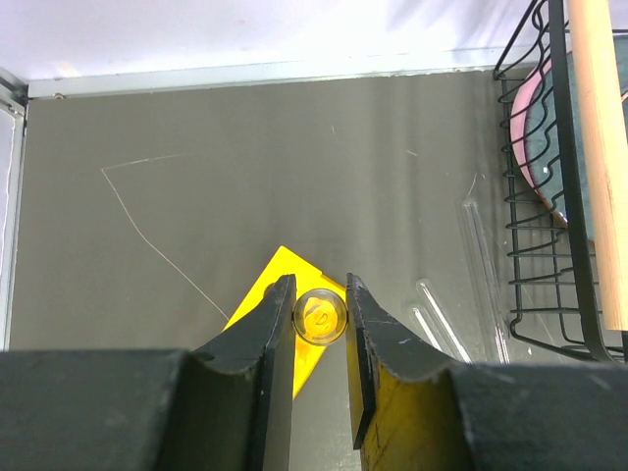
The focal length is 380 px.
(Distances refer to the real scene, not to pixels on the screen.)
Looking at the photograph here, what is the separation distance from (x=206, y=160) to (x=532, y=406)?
16.39 inches

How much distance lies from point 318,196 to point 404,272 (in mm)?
117

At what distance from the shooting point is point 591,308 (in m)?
0.222

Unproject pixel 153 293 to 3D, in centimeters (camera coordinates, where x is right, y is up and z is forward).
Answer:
(-16.8, -5.9, 38.7)

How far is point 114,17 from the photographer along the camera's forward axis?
0.362 meters

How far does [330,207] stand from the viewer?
1.302ft

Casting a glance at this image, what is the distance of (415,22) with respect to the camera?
1.290 ft

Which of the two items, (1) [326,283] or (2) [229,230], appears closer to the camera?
(1) [326,283]

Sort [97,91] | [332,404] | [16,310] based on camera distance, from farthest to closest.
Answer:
[97,91] > [16,310] > [332,404]

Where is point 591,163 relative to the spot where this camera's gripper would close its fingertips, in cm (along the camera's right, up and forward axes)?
(14.2, 5.8, 5.1)

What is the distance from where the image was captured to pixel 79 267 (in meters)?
0.395

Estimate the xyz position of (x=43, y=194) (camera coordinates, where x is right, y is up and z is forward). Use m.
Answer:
(-0.300, 0.045, 0.412)

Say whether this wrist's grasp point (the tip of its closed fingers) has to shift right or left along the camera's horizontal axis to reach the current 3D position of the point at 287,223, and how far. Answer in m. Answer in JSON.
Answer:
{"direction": "left", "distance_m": 0.033}

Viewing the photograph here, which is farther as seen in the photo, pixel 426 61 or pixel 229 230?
pixel 426 61

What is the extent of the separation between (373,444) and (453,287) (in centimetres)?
33.3

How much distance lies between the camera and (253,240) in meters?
0.393

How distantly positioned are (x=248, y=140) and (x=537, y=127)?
280 millimetres

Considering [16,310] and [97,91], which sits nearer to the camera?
[16,310]

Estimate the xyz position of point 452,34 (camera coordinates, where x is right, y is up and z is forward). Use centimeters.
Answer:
(14.5, 21.8, 41.1)

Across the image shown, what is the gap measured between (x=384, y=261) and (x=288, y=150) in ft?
0.506

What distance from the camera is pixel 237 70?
1.412 feet

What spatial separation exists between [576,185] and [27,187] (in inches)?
20.13

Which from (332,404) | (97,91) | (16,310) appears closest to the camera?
(332,404)

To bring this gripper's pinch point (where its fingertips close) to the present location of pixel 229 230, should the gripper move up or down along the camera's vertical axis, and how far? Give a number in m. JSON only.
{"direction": "up", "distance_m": 0.025}

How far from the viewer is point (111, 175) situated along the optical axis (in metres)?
0.413

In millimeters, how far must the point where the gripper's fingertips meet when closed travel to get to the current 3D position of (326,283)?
221

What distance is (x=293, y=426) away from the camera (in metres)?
0.360
